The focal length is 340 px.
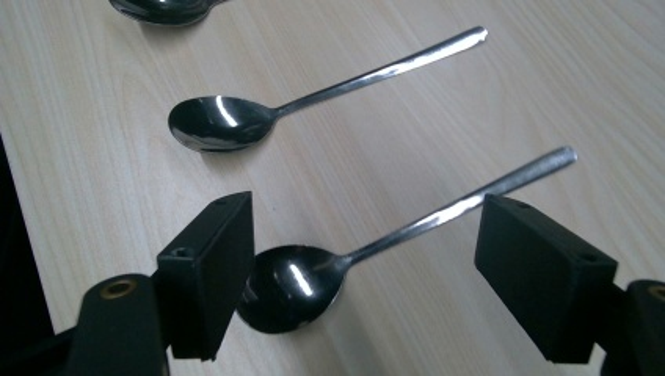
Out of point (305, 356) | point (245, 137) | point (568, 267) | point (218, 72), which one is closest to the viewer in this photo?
point (568, 267)

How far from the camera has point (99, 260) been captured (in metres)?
0.16

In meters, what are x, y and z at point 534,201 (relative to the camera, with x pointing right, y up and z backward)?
(0.104, -0.007, -0.175)

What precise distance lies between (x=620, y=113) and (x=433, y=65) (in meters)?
0.11

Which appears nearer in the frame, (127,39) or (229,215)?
(229,215)

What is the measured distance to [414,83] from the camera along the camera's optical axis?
0.19 m

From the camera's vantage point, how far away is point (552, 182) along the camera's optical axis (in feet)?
0.58

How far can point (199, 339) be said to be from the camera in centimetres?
6.9

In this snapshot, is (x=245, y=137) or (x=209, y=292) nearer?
(x=209, y=292)

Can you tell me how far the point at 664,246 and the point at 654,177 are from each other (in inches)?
1.45

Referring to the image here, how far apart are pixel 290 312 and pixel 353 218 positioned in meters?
0.05

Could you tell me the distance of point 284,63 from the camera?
0.20m

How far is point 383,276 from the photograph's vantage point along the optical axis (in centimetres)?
16.1

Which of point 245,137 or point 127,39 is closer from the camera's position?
point 245,137

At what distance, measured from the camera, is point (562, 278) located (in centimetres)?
6.9

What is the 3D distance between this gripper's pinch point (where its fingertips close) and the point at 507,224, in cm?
4.4

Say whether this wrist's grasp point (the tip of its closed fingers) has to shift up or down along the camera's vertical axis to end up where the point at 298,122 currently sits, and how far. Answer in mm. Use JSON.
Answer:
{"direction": "up", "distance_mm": 41}

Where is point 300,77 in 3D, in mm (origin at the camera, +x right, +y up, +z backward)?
(-18, 62, -193)

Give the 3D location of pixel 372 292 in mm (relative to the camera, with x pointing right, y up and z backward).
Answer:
(19, -49, -159)

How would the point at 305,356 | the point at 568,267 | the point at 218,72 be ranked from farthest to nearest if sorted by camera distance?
the point at 218,72 > the point at 305,356 > the point at 568,267

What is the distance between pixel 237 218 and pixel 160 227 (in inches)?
3.89

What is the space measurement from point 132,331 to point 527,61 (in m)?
0.23

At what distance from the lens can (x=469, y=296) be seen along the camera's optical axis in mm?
159

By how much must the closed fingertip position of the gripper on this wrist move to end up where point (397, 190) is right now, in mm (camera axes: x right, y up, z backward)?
(25, 5, -62)

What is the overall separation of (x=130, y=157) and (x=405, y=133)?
14.5 centimetres

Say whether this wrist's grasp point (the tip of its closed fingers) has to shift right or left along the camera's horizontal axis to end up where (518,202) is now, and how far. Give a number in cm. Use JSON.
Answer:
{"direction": "right", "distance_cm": 4.2}

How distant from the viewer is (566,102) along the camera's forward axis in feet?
0.63
